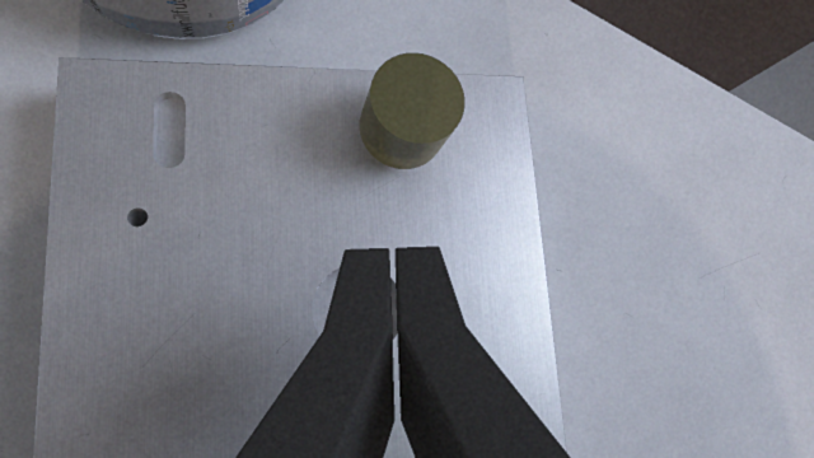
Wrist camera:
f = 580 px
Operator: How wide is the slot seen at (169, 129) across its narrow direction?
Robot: Around 0.8 centimeters
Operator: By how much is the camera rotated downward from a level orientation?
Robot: Around 73°
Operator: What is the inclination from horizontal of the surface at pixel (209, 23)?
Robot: Around 90°
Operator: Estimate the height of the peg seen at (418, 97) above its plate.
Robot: Around 2.2 centimeters
